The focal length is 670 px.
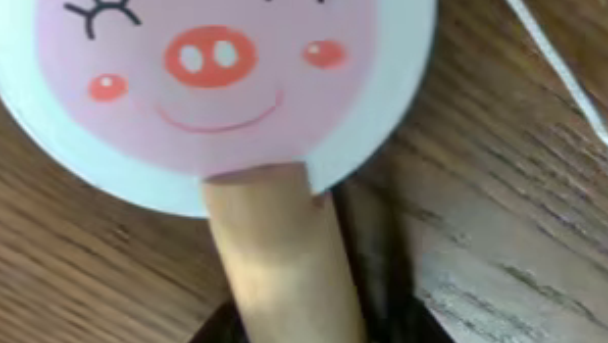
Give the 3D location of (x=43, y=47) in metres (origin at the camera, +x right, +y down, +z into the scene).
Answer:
(-0.027, -0.013, 0.069)

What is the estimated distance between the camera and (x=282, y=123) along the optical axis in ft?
0.240

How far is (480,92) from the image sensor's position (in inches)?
3.26

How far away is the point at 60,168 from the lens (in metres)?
0.088

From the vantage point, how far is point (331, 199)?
0.274 feet

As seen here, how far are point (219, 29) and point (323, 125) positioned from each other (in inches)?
0.61

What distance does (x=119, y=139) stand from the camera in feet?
0.243

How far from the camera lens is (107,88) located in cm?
7.1

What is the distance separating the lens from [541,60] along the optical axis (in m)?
0.081

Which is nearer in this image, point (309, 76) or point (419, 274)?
point (309, 76)

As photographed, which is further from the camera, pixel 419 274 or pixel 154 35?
pixel 419 274

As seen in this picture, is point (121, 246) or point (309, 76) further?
point (121, 246)

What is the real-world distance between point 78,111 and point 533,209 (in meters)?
0.060

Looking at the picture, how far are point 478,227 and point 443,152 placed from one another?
13 millimetres

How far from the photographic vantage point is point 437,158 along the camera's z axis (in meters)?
0.087

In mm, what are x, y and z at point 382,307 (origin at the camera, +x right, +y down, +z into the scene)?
(11, 19, 98)

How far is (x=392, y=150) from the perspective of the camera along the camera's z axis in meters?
0.086

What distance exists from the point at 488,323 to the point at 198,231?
44mm

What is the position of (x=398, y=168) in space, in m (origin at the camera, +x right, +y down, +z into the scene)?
(0.013, -0.001, 0.088)
